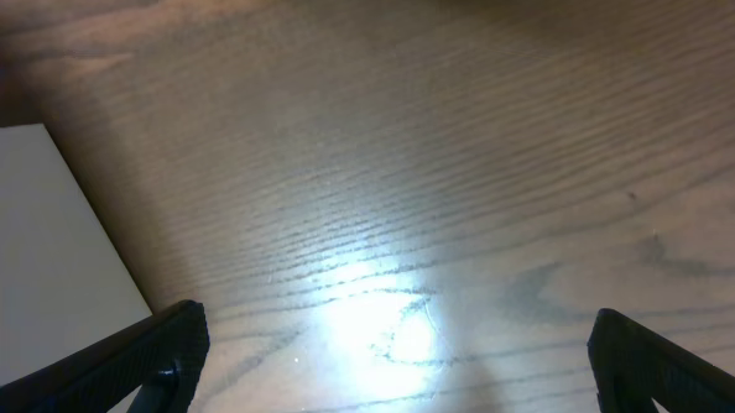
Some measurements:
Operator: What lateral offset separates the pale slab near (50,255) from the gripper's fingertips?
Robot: Left by 17.1 centimeters
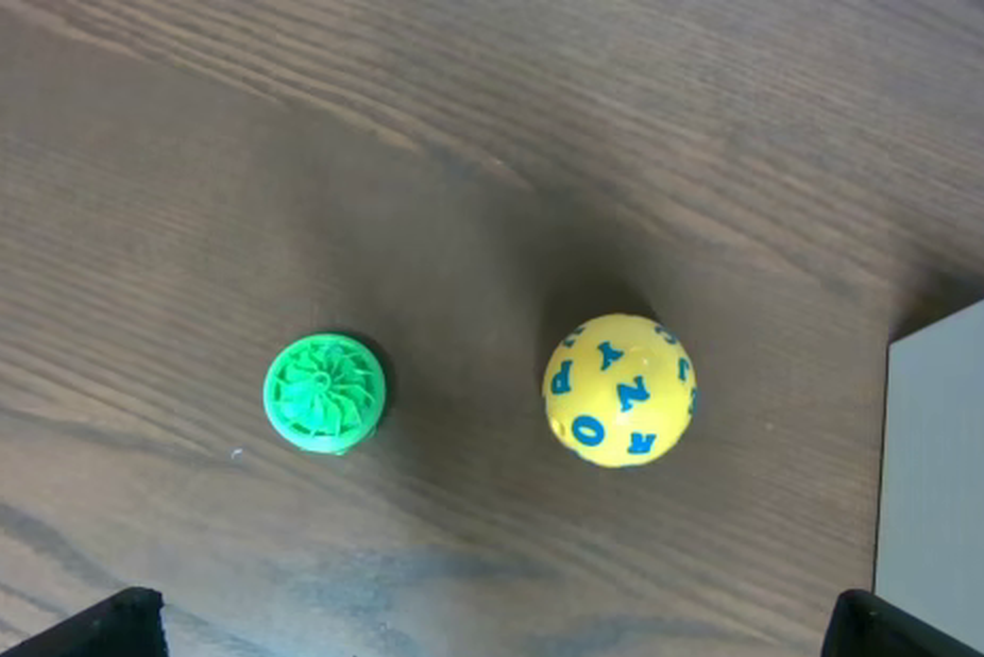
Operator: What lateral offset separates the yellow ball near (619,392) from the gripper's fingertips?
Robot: Right by 5.2 centimeters
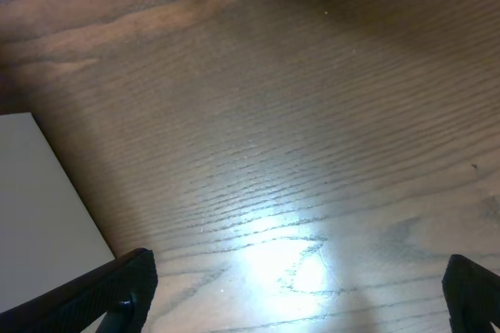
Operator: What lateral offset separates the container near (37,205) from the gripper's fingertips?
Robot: Left by 17.2 centimeters
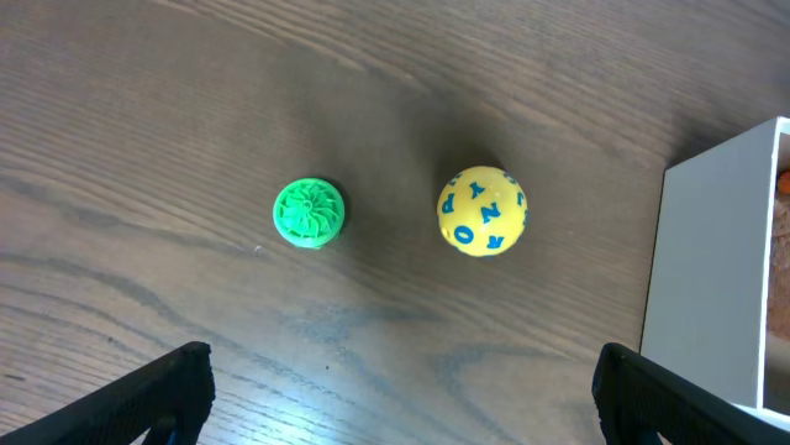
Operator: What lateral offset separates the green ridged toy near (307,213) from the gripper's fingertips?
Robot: Left by 6.5 centimeters
